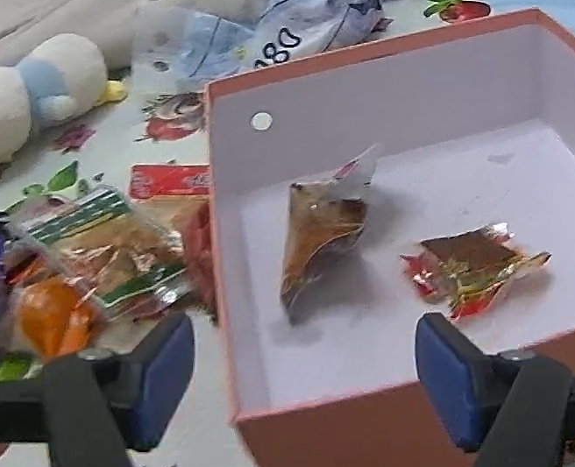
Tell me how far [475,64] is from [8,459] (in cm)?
50.7

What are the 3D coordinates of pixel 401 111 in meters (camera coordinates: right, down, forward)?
(0.104, -0.110, 0.577)

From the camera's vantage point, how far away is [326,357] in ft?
1.466

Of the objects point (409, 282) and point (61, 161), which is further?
point (61, 161)

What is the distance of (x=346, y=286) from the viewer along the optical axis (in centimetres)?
49.2

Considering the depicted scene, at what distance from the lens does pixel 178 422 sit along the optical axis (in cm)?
42.7

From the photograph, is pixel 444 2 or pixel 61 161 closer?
pixel 61 161

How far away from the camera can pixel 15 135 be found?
0.700 meters

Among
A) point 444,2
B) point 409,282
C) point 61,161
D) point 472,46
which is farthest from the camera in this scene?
point 444,2

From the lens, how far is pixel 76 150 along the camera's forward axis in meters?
0.725

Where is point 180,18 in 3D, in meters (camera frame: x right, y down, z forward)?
(-0.139, -0.273, 0.794)

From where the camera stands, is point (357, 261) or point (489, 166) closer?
point (357, 261)

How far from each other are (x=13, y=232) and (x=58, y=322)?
11.1 centimetres

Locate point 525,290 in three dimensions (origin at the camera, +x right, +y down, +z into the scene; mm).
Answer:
(173, 44, 452)

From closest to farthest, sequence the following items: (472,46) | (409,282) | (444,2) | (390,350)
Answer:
(390,350), (409,282), (472,46), (444,2)

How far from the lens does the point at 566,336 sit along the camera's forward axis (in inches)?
10.59

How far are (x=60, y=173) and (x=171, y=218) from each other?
0.191 meters

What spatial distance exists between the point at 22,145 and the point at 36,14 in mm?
249

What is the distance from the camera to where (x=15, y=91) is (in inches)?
27.09

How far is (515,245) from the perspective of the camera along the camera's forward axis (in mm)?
477

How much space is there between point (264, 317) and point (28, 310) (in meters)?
0.182

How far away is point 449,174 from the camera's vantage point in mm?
567

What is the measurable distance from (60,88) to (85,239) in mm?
273
